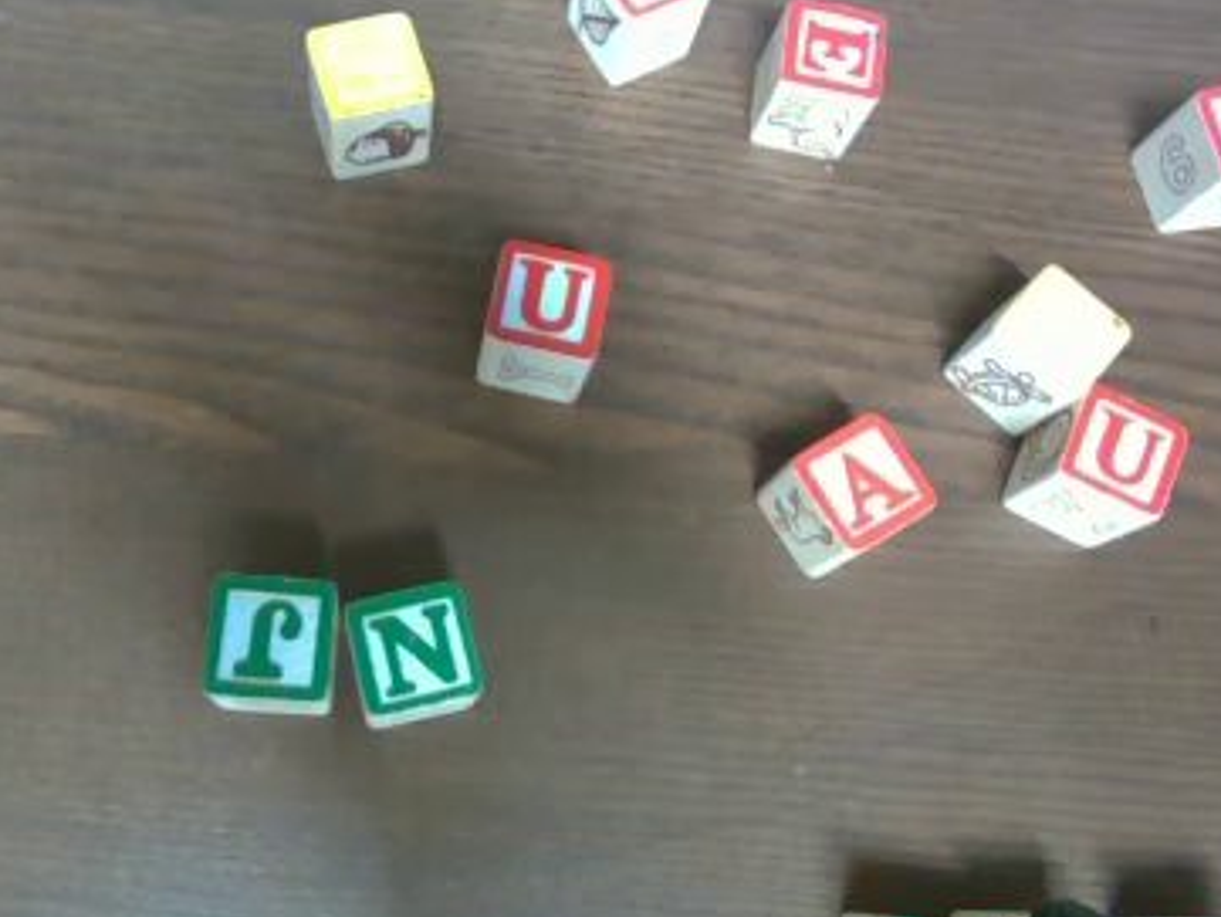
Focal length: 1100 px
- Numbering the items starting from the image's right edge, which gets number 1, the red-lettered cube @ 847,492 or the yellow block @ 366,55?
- the red-lettered cube
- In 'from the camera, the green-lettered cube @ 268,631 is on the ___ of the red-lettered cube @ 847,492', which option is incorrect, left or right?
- right
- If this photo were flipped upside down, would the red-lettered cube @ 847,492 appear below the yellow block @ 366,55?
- no
